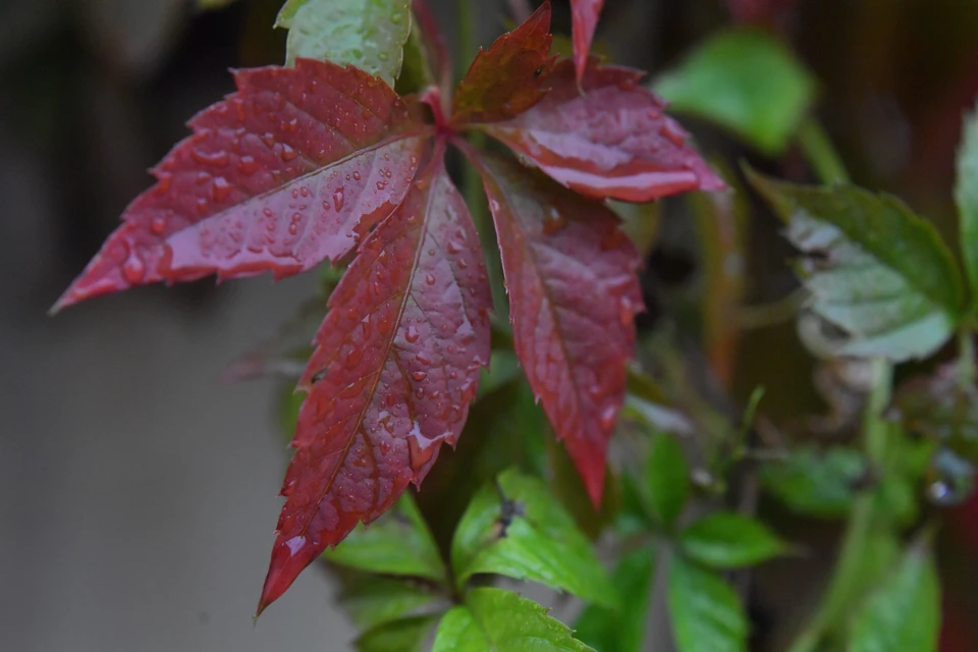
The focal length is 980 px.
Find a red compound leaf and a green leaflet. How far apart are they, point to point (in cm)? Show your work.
Red compound leaf: at (385, 373), depth: about 14.9 cm
Green leaflet: at (870, 267), depth: about 20.2 cm
Gap across the image: about 9.7 cm
Depth gap = 20.2 - 14.9 = 5.3 cm
Total distance = sqrt(gap across the image^2 + depth gap^2) = sqrt(9.7^2 + 5.3^2) = 11.1 cm
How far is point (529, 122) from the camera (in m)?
0.17
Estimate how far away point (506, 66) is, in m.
0.16
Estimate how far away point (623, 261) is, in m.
0.17
